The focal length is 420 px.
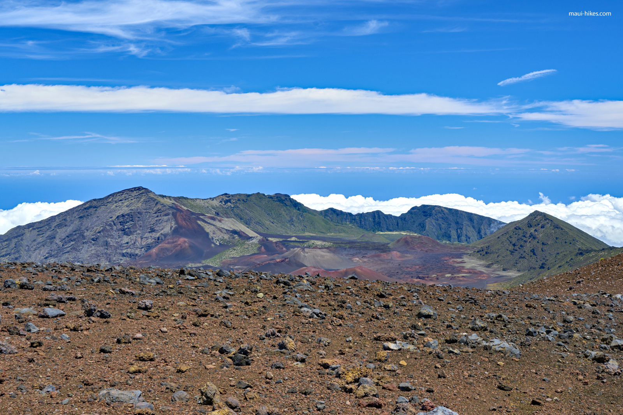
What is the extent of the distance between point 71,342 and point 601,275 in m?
29.1

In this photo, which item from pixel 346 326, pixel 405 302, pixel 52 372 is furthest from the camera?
pixel 405 302

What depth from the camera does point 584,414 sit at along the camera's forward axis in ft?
32.4

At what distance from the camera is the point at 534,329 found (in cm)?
1473

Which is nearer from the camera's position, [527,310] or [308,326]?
[308,326]

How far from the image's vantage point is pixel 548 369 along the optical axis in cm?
1206

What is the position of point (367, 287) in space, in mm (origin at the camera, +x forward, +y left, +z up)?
(19234, -2597, -3684)

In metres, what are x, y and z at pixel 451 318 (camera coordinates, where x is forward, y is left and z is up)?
(15.70, -5.29, -4.18)

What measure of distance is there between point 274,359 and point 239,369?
1063 mm

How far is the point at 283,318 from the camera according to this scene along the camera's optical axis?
1404 cm

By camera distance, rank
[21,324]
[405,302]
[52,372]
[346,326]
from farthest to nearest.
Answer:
[405,302]
[346,326]
[21,324]
[52,372]

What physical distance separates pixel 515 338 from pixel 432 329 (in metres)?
2.74

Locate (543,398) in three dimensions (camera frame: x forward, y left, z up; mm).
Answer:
(10461, -5821, -4789)

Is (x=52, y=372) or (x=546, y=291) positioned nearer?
(x=52, y=372)

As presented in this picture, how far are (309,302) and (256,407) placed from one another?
736cm

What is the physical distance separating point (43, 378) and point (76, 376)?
0.64 metres

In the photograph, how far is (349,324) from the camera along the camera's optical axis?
46.4ft

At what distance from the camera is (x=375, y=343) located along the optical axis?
1284 centimetres

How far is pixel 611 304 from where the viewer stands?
64.3ft

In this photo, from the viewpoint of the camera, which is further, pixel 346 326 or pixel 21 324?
pixel 346 326

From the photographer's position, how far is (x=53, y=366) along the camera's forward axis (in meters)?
9.55

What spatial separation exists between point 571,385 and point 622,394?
1162mm

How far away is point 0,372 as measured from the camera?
29.5 ft
